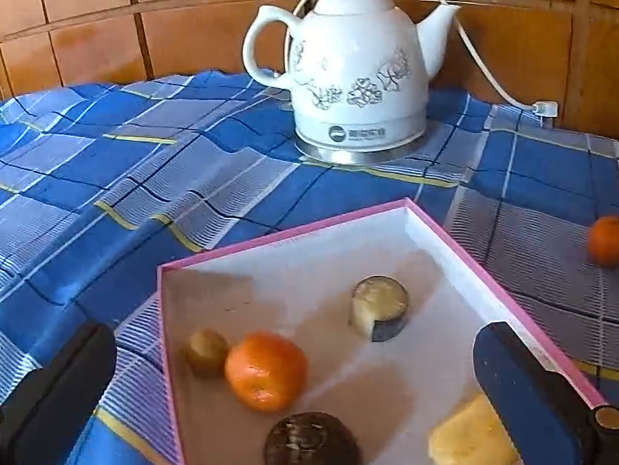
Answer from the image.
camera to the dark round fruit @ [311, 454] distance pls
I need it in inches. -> Roughly 6.4 inches.
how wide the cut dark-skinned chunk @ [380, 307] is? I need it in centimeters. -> About 3.5 centimeters.
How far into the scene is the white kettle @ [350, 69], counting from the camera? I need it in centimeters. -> About 39.3 centimeters from the camera.
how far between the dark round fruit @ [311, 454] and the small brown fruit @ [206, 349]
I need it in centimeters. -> Straight line: 8.8 centimeters.
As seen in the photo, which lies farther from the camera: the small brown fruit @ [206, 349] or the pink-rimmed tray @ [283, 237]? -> Probably the pink-rimmed tray.
